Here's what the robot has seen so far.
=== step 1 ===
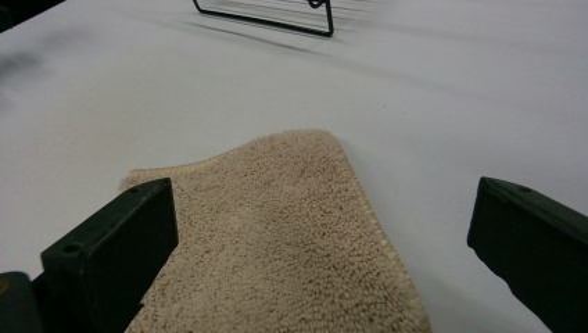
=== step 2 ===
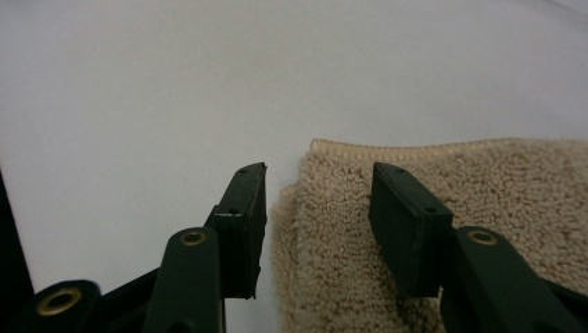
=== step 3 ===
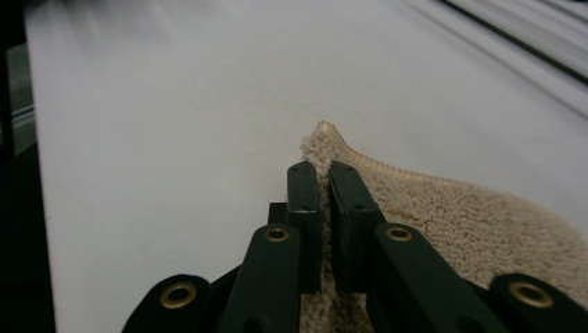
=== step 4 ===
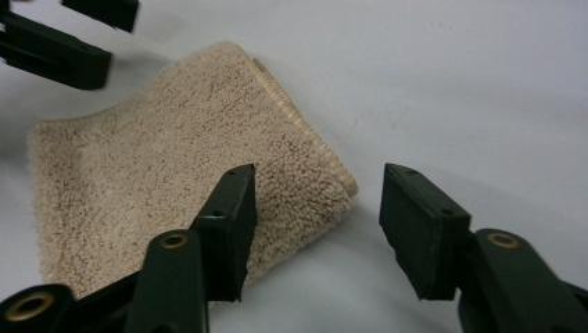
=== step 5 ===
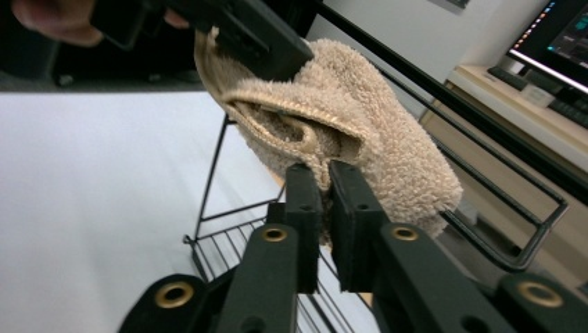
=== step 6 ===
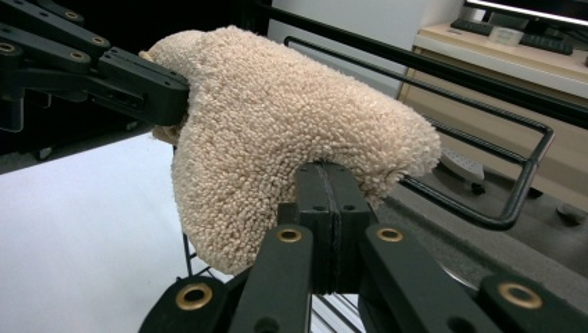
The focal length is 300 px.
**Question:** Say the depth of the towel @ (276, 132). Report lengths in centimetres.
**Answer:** About 12.1 cm.

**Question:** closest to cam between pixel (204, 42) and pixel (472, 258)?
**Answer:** Pixel (204, 42).

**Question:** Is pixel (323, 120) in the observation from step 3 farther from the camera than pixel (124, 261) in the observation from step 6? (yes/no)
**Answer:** No.

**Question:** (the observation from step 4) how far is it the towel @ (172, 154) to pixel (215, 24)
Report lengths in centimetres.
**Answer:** About 13.6 cm.

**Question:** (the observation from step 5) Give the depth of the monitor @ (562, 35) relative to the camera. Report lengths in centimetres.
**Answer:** About 123.9 cm.

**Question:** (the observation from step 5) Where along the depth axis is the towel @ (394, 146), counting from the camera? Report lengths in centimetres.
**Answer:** About 11.8 cm.

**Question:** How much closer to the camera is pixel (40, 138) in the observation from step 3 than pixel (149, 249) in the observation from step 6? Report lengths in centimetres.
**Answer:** 17.7 cm.

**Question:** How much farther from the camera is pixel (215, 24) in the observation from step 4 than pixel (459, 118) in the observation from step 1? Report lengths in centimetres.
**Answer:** 4.1 cm.

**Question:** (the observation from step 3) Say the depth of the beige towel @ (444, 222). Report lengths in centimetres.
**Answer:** About 13.1 cm.

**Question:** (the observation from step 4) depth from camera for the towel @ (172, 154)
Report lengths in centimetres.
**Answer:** About 13.3 cm.

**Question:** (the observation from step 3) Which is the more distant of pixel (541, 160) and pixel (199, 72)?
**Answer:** Pixel (199, 72).

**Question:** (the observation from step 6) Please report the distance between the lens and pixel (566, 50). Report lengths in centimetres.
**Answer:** About 109.0 cm.

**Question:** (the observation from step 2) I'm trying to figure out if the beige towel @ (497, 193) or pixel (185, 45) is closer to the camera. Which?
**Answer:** The beige towel @ (497, 193).

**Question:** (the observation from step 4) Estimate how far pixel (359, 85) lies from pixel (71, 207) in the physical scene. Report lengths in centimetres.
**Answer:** About 14.9 cm.

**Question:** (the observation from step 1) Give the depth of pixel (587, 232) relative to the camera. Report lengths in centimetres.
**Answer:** About 5.9 cm.

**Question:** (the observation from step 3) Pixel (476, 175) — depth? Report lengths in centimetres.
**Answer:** About 16.5 cm.

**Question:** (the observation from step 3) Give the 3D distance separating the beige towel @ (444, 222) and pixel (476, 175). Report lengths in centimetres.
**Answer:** About 5.2 cm.

